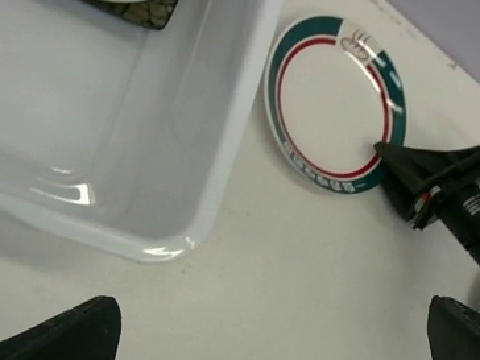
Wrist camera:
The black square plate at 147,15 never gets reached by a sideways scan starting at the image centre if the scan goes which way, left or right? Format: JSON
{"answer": "right"}
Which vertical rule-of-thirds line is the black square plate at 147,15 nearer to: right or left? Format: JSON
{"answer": "left"}
